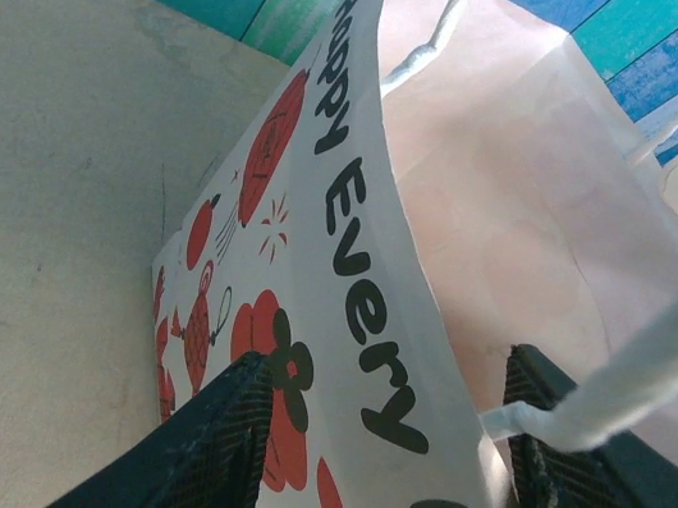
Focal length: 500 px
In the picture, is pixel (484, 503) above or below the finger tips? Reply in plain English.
Pixel (484, 503) appears below the finger tips in the picture.
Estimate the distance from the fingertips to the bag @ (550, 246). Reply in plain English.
From the end effector fingertips to the bag @ (550, 246) it is 6.3 in.
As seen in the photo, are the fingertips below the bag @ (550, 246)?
Yes.
